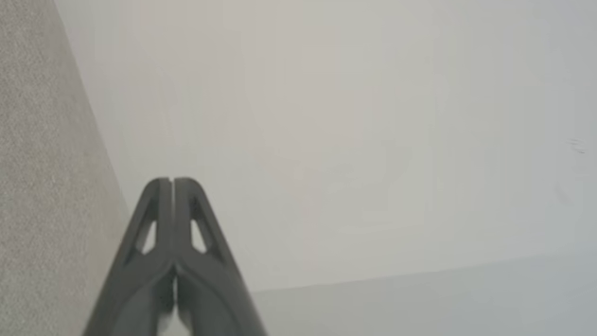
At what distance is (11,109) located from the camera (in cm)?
26.2

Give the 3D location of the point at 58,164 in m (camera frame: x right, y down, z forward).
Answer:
(-0.178, -0.001, 0.323)

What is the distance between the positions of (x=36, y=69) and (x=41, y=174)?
82 millimetres

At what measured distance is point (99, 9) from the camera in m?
0.532

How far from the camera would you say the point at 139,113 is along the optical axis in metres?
0.633

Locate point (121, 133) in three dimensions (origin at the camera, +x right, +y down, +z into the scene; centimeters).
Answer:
(-25.5, -4.7, 64.9)

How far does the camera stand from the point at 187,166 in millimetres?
688

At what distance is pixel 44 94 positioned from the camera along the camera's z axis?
1.054 ft

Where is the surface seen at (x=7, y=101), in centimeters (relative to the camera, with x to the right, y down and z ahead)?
(-18.0, -4.0, 25.8)

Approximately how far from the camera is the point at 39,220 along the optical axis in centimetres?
28.3

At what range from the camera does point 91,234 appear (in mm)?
374

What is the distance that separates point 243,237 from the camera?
0.776 m

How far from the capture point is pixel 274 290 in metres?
0.878
